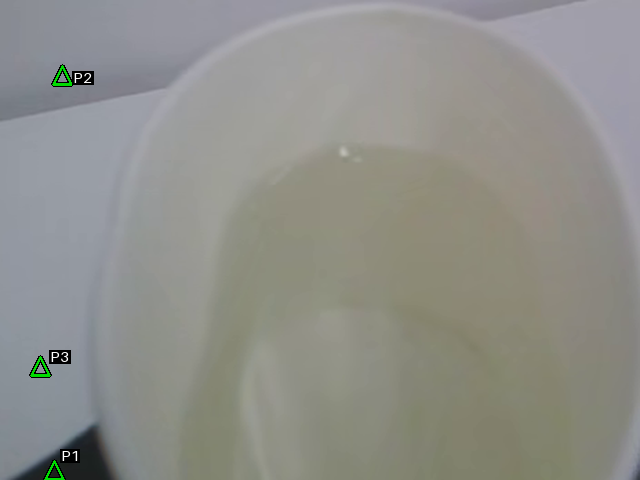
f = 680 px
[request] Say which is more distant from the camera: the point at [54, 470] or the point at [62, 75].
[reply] The point at [62, 75].
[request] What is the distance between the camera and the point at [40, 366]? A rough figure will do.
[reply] 30 cm.
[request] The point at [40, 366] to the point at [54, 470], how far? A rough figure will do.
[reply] 24 cm.
